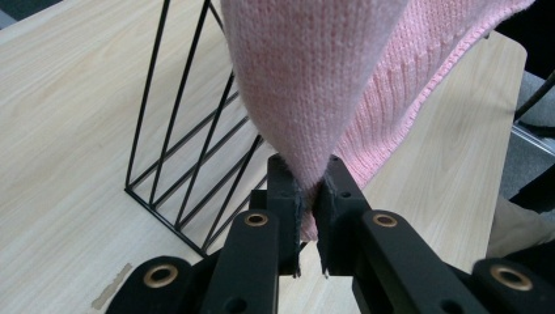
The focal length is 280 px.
(1) how much farther is the spot at pixel x=193, y=257 compared to the knit near x=314, y=85
Report lengths in mm.
Solution: Depth difference is 181 millimeters.
(2) What's the camera depth reading for the spot at pixel x=224, y=253? Report lengths in mm.
Solution: It's about 61 millimeters away.
(3) Please give distance of the rack near x=190, y=156 from the knit near x=314, y=85. Report lengths in mm.
Solution: That's roughly 249 millimeters.
(4) which is deeper the rack near x=190, y=156 or the spot at pixel x=242, y=73
Solution: I'd go with the rack near x=190, y=156.
